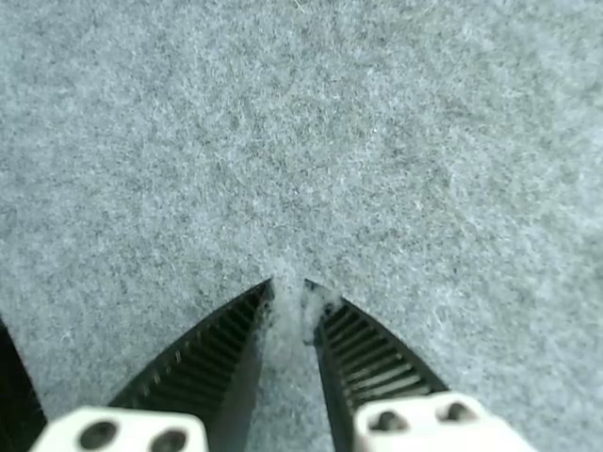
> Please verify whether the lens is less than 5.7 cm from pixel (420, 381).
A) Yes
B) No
B
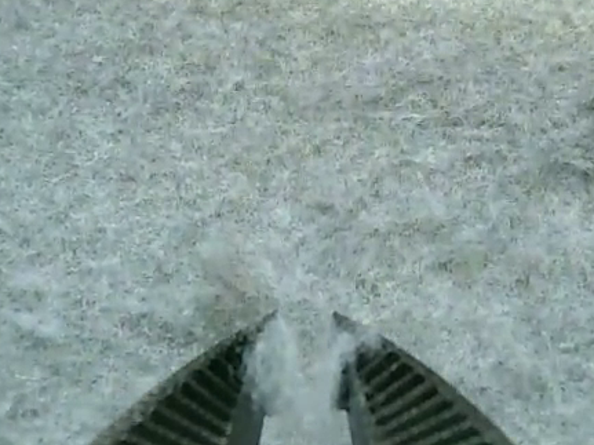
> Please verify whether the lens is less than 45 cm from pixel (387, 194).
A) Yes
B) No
A
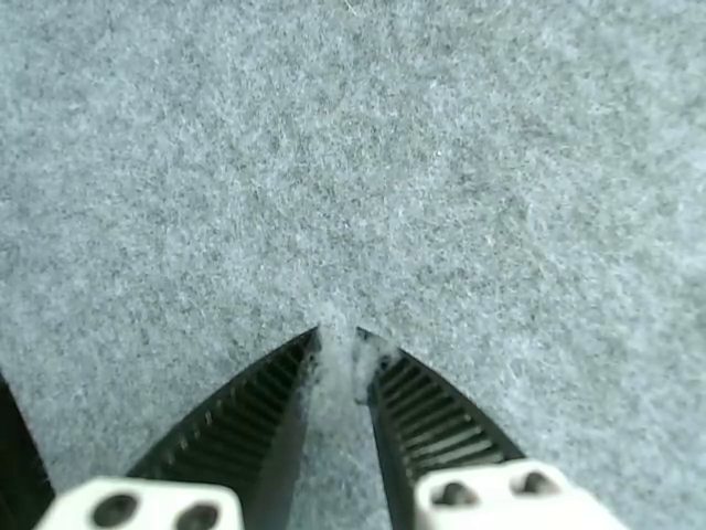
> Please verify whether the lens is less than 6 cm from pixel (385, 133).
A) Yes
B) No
B
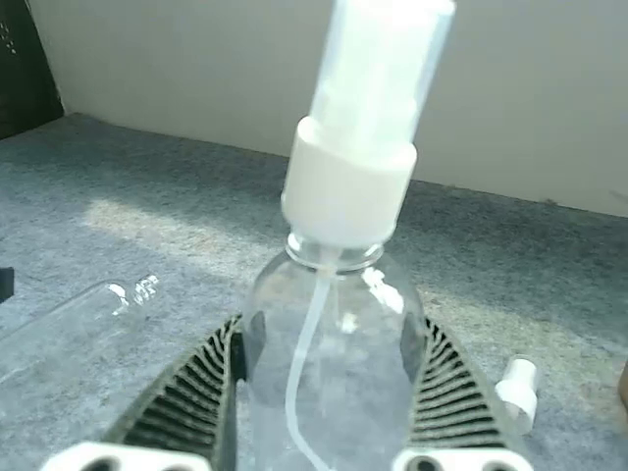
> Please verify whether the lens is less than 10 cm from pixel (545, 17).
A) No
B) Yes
A
